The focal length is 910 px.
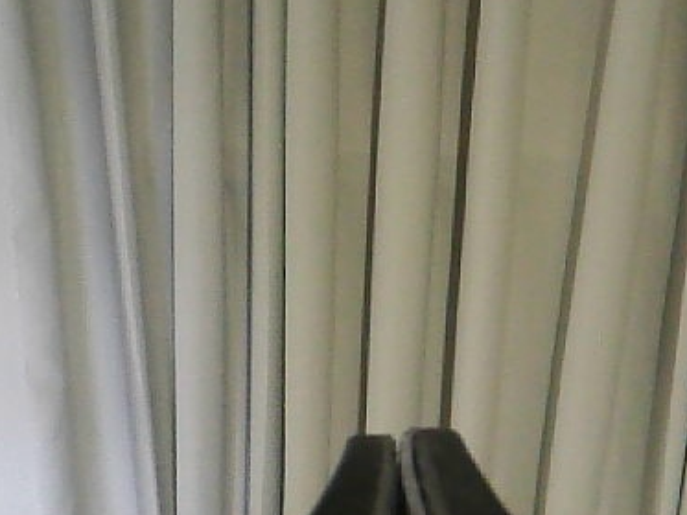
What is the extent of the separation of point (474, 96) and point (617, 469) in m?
0.574

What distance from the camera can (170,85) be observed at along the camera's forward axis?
1.056 metres

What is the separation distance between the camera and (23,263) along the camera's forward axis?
1.061 meters

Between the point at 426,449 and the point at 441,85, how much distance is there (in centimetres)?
99.9

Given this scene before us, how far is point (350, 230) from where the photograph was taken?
1144 millimetres

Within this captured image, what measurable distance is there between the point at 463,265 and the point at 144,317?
397mm

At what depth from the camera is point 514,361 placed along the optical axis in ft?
4.001

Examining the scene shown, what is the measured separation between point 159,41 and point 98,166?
164 millimetres

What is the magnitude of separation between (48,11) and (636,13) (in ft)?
2.171

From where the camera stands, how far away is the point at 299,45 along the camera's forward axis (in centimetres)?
102.7

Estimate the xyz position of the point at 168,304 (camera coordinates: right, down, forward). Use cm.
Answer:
(-21.1, 5.8, 112.2)

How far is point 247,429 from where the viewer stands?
46.58 inches

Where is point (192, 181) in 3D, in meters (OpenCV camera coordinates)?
(-0.178, -0.091, 1.094)

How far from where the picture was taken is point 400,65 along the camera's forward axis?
104.8 cm

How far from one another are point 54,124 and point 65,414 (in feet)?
1.165

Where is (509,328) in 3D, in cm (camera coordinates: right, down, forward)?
(22.4, 9.6, 120.6)

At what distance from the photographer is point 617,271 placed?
1.169 metres

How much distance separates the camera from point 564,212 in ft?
3.807
